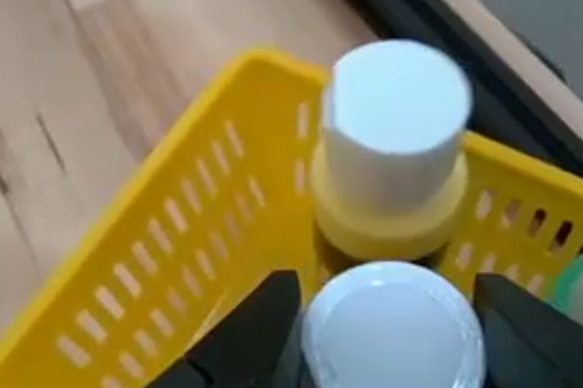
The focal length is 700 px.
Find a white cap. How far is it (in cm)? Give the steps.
Location: (399, 97)
Edge pixels: (367, 208), (415, 44)
Size in pixels = √((415 - 367)² + (208 - 44)²) = 171 px
True size ≈ 3.1 cm
Distance = focal length × true size / size in pixels = 700 × 3.1 / 171 = 12.7 cm
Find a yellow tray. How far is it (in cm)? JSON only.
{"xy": [204, 224], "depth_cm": 19.6}
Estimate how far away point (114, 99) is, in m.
0.26
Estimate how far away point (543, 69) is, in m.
0.27
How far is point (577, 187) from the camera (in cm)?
16.6
